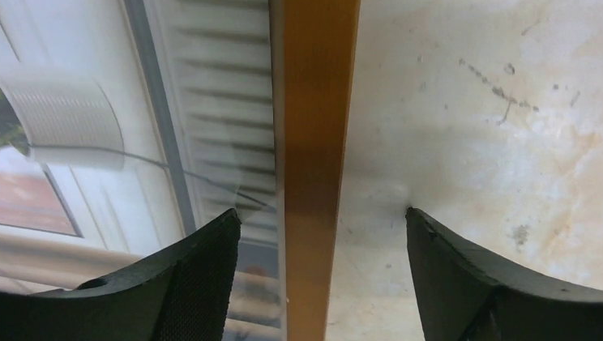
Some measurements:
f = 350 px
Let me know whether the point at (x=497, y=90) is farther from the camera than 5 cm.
Yes.

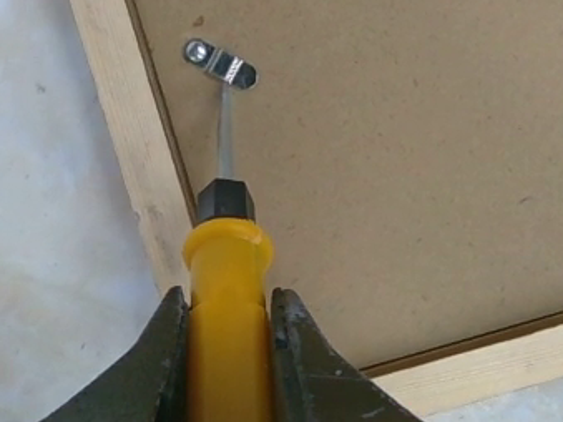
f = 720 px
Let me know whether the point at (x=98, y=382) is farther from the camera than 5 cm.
Yes.

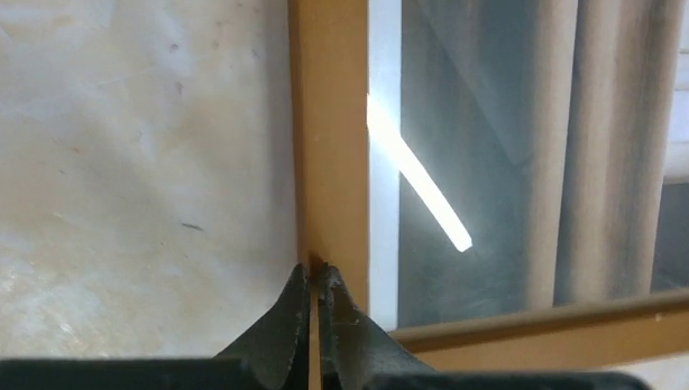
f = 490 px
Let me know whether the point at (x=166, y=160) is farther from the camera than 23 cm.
No.

